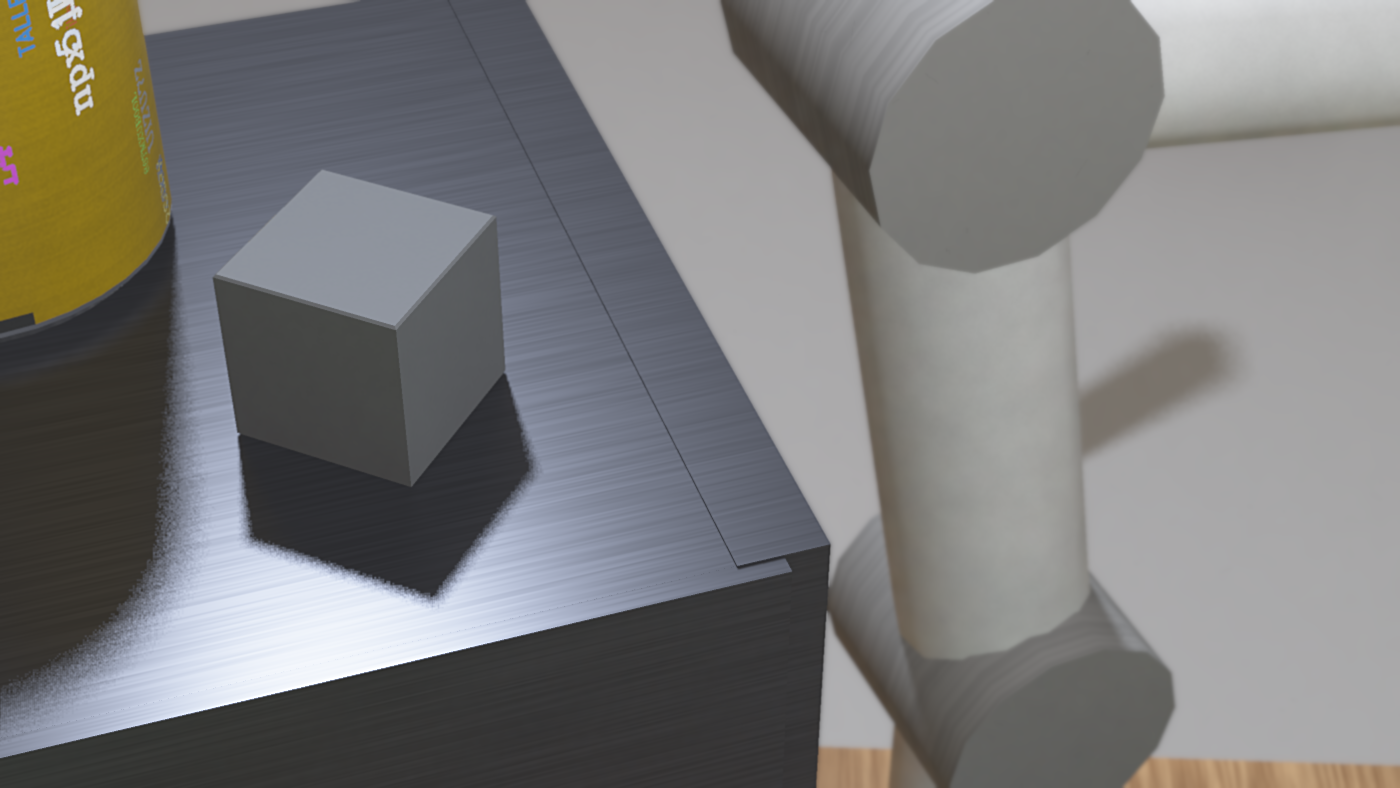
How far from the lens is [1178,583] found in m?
1.987

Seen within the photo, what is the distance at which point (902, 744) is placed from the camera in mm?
812

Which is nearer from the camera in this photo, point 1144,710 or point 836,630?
point 1144,710

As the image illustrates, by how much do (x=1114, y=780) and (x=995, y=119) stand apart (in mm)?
297

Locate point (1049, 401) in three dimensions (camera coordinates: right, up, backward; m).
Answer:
(0.104, -0.002, -0.682)

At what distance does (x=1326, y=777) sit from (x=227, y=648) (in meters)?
0.708

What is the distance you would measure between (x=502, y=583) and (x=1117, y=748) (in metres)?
0.456

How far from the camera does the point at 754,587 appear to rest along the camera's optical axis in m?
0.368

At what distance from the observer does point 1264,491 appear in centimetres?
208.0

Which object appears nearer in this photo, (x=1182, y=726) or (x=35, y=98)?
(x=35, y=98)

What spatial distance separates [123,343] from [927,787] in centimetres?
45.9

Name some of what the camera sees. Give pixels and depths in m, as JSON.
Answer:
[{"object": "cube", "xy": [363, 325], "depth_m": 0.364}]

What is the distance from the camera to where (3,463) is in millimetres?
387

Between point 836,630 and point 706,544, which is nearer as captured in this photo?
point 706,544

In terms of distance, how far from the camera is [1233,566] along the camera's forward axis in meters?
2.004

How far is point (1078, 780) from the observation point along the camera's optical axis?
780 millimetres

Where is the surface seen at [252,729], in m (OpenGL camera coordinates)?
(-0.068, -0.051, -0.350)

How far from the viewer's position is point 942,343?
2.146 ft
